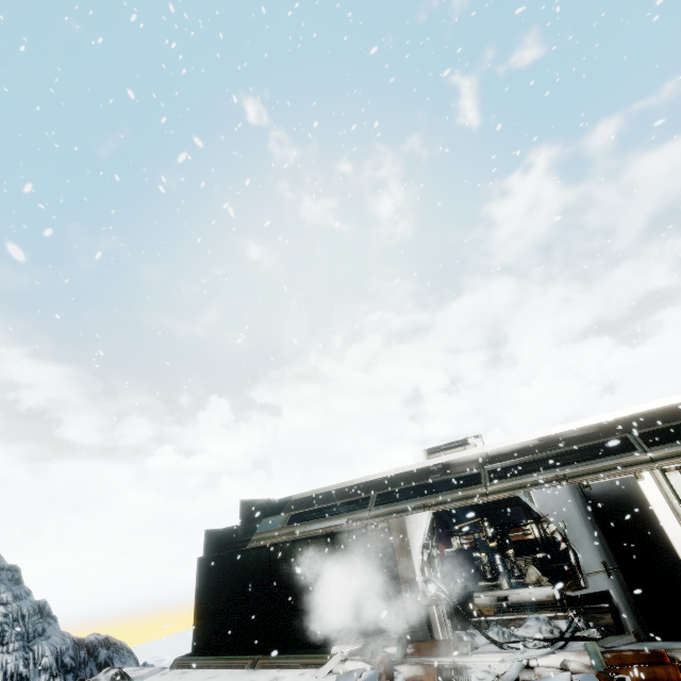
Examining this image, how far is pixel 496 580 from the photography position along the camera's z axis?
14430mm

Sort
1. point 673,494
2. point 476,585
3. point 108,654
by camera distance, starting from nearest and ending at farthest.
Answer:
point 673,494 → point 108,654 → point 476,585

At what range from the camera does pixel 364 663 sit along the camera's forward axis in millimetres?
7676

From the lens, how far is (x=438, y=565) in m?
8.85

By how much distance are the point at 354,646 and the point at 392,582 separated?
1.64 m

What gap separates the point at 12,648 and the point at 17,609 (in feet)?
4.58

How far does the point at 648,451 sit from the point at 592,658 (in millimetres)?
4328

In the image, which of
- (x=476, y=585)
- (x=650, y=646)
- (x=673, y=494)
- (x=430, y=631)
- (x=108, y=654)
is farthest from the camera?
(x=476, y=585)

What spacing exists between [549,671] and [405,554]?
11.5 ft

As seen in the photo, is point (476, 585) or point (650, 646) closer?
point (650, 646)

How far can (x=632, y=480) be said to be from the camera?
7289 millimetres

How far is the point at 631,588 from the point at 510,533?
905cm

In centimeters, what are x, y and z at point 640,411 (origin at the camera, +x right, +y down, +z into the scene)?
(873, 206, 992)

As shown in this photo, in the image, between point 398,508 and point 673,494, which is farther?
point 398,508

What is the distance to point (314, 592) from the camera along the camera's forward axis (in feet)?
32.6

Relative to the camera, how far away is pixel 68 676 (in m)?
10.3

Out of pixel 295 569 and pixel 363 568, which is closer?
pixel 363 568

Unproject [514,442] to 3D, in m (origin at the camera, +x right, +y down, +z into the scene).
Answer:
(5.80, 3.39, 11.34)

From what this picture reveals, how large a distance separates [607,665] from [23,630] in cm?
1557

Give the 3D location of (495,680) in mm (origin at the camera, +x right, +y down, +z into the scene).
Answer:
(2911, 6392, 6402)

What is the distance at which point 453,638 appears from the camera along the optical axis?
7.98m

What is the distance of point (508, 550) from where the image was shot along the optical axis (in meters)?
13.3

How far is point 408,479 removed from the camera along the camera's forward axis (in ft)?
39.7
